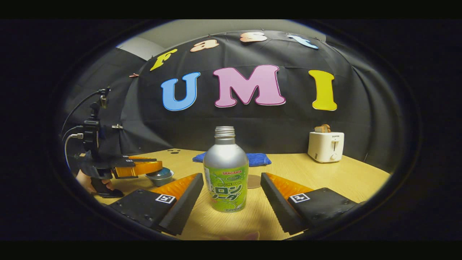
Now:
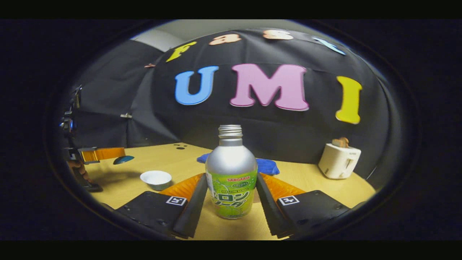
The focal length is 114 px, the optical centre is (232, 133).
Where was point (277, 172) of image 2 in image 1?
[268, 161]
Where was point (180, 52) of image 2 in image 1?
[163, 61]
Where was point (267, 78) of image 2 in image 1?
[245, 80]
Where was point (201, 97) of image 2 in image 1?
[188, 102]
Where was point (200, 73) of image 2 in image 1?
[184, 79]
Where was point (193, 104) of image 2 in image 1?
[181, 109]
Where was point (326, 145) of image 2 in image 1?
[310, 133]
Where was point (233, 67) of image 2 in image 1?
[214, 72]
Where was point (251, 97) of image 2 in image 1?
[233, 98]
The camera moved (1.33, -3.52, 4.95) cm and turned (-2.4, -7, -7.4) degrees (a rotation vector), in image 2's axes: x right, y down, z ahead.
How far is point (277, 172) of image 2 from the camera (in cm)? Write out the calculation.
In image 1: (268, 161)
Lens distortion: too large to triangulate
Depth ≈ 40.8 cm
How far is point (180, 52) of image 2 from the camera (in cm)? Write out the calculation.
In image 1: (163, 61)
Lens distortion: too large to triangulate
Depth ≈ 55.3 cm
